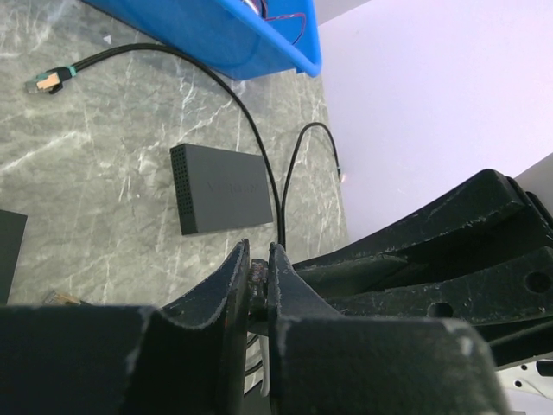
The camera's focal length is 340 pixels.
If this photo were rotated 90 degrees clockwise, would the switch be above or below the teal-tipped plug?
Below.
If the teal-tipped plug were nudged slightly rightward in the image, would it get farther sideways from the switch?
No.
Does the teal-tipped plug miss out on being the more distant of it and the switch from the lens?
Yes.
When painting this scene from back to front, would the switch be painted before the teal-tipped plug?
Yes.
